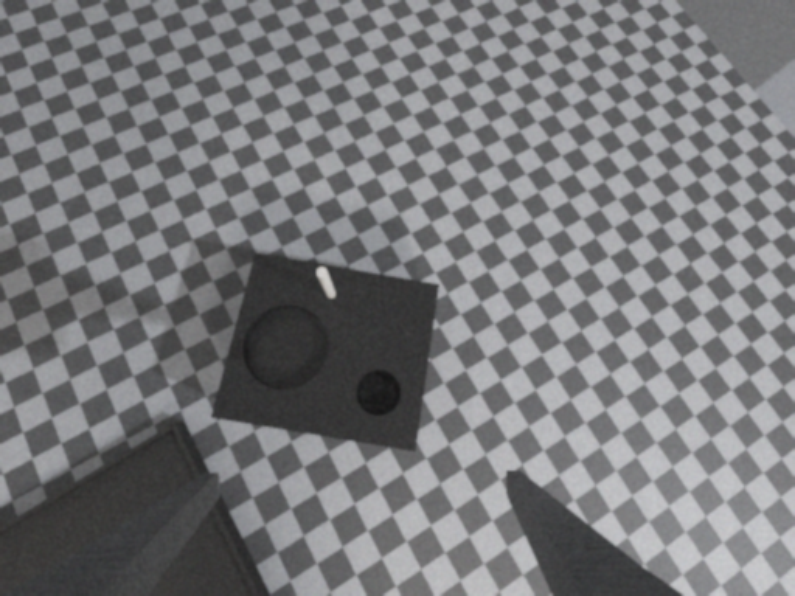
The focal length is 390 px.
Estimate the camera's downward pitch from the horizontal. Around 76 deg.
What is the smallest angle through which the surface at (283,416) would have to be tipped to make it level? Around 0 deg.
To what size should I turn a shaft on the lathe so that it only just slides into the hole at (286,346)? Around 4 centimeters.
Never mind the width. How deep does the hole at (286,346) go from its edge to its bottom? Around 1 centimeter.
